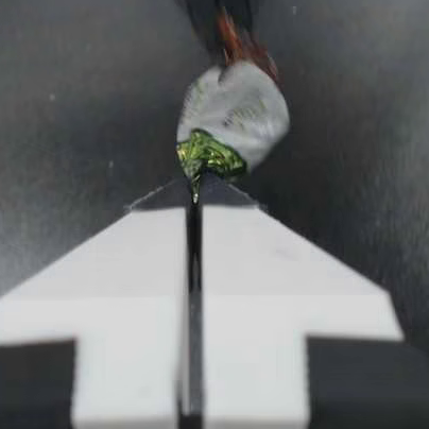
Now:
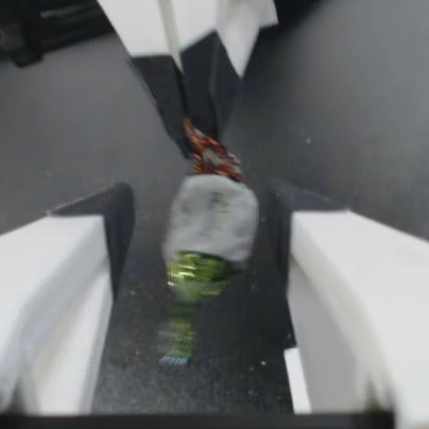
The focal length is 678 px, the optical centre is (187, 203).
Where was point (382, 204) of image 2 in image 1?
[367, 81]
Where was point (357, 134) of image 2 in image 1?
[345, 5]
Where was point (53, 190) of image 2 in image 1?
[26, 57]
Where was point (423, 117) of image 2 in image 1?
out of view
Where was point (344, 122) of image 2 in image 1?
out of view
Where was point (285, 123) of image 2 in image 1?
out of view
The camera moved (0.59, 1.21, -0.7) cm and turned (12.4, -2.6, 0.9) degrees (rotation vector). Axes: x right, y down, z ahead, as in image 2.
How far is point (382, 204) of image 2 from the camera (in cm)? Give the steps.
In image 1: (367, 81)
Lens distortion: small
Corrected for the turn = (367, 81) rotated by (-12.4, 2.6, -0.9) degrees = (397, 225)
Shift in y = 225 - 204 = 21 px
Pixels from centre = 225 - 203 = 22 px
Depth = (focal length * move down - pixels from centre * move ahead) / shift = (678 * 1.21 - 22 * (-0.7)) / 21 = (820.38 - (-15.4)) / 21 = 835.78 / 21 = 39.8 cm
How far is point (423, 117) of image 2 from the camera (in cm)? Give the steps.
In image 1: out of view, so can't triangulate
Depth by eye: about 43.4 cm
